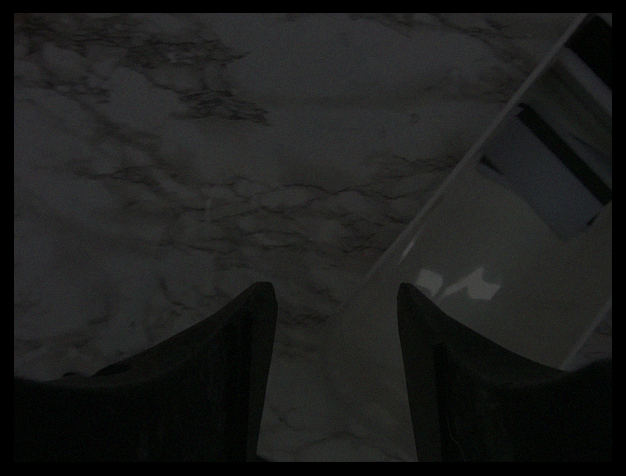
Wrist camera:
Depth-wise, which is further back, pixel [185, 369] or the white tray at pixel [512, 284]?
white tray at pixel [512, 284]

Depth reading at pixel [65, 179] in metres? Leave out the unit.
0.309

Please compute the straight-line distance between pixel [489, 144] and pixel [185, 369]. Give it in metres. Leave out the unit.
0.259

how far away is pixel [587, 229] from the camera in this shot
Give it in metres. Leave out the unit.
0.257

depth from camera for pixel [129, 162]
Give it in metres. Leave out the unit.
0.304

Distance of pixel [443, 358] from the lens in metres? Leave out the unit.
0.077

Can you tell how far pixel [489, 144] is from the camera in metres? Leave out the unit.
0.270

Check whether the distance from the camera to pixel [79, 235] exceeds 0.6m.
no

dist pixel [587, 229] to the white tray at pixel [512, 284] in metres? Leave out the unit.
0.063

